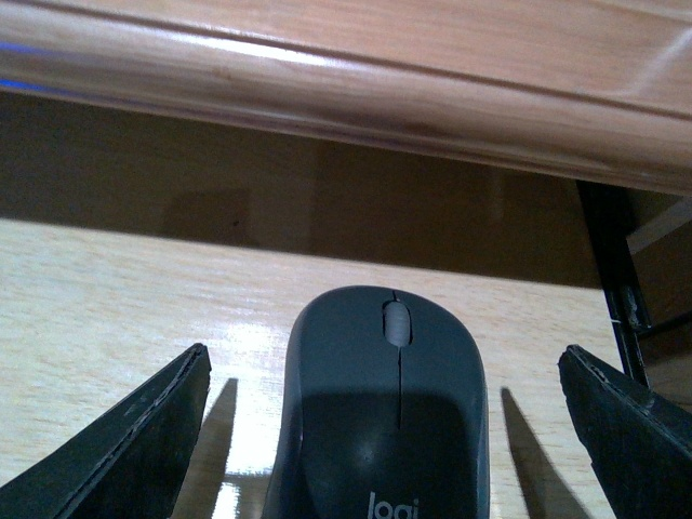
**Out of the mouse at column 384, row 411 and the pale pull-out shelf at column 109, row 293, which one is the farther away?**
pale pull-out shelf

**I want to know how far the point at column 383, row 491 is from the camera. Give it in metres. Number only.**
0.092

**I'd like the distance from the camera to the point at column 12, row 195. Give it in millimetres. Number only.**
153

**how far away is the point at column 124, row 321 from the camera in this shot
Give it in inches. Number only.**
5.4

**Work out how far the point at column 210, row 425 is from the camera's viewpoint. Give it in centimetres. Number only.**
12.5

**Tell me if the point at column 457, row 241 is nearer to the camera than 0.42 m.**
yes

